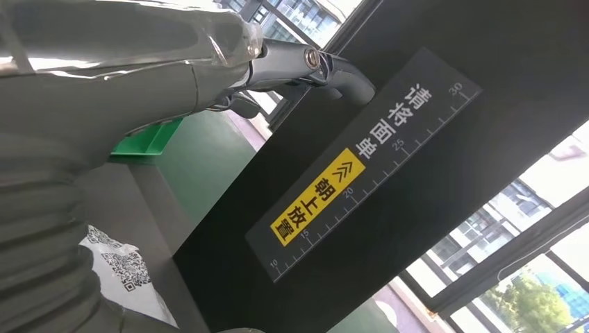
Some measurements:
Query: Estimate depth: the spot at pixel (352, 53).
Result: 23.8 centimeters
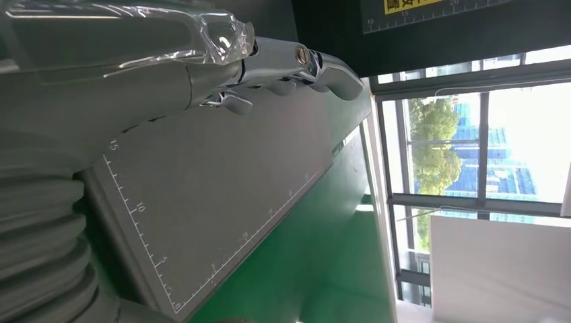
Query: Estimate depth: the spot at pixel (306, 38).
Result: 42.5 centimeters
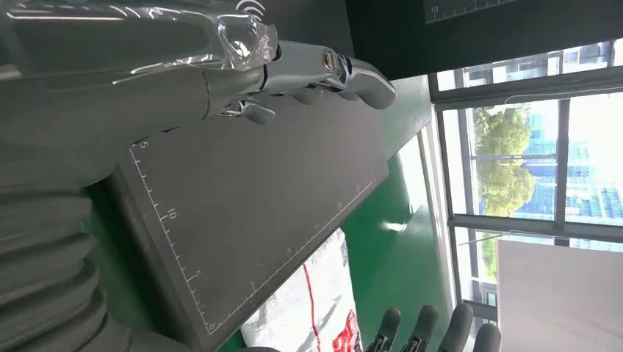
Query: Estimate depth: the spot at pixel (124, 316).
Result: 19.2 centimeters
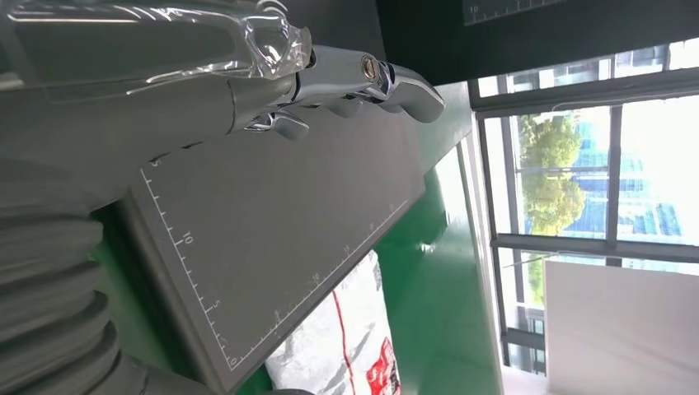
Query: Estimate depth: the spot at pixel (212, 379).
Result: 21.8 centimeters
